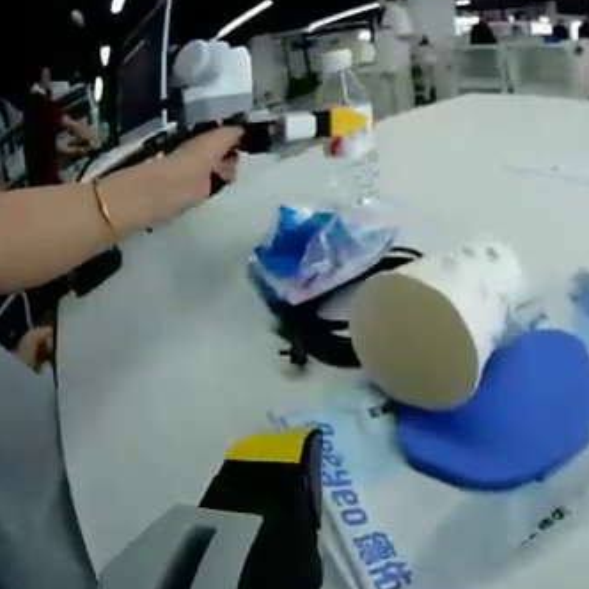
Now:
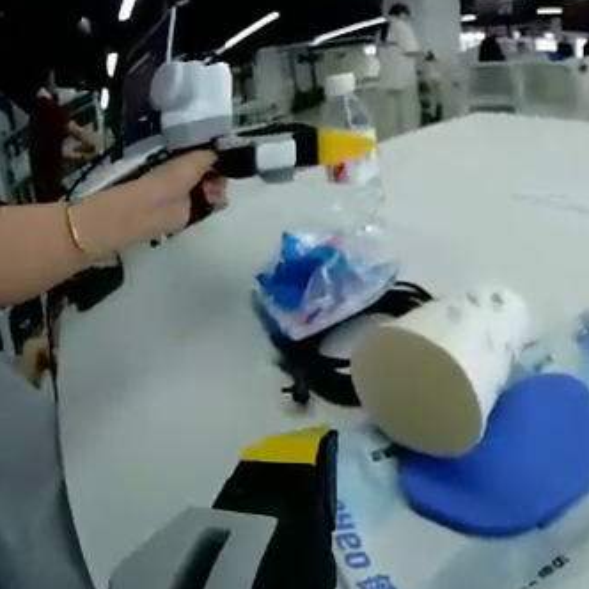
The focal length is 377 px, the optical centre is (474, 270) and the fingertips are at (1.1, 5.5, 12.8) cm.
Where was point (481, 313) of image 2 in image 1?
[476, 264]
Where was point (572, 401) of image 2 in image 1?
[567, 356]
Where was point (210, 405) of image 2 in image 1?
[208, 375]
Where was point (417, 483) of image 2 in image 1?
[414, 437]
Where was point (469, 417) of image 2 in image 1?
[465, 367]
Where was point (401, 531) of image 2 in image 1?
[399, 486]
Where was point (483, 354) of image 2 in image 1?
[478, 301]
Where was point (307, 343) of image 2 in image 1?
[305, 307]
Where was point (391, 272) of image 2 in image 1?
[387, 238]
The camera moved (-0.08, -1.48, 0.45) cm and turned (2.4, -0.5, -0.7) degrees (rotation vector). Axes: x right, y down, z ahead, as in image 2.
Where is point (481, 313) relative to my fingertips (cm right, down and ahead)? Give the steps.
Same point in image 1: (476, 264)
Lens distortion: small
With the camera's turn undone = (476, 264) rotated by (-2.4, 0.5, 0.7) degrees = (479, 280)
Shift in y = 280 - 313 = -33 px
Pixels from centre = 280 - 270 = 10 px
Depth = (focal length * move down - pixels from centre * move ahead) / shift = (377 * (-1.48) - 10 * 0.45) / (-33) = (-557.96 - 4.5) / (-33) = -562.46 / (-33) = 17.0 cm
Right of the camera = (x - centre x) * depth / focal length = (481 - 474) * 17.0 / 377 = 0.3 cm
Down from the camera = (y - centre y) * depth / focal length = (313 - 270) * 17.0 / 377 = 1.9 cm
Offset = (right, down, depth) - fingertips = (0.3, 1.9, 17.0) - (1.1, 5.5, 12.8) = (-0.8, -3.6, 4.2) cm
Between the fingers? no
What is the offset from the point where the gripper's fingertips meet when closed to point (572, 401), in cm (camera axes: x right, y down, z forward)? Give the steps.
Same point in image 1: (567, 356)
Lens distortion: too large to triangulate
Depth by eye ≈ 18.6 cm
Right of the camera ≈ 5.2 cm
Down from the camera ≈ 7.0 cm
Offset = (right, down, depth) - fingertips = (5.2, 7.0, 18.6) - (1.1, 5.5, 12.8) = (4.1, 1.5, 5.8) cm
Between the fingers? no
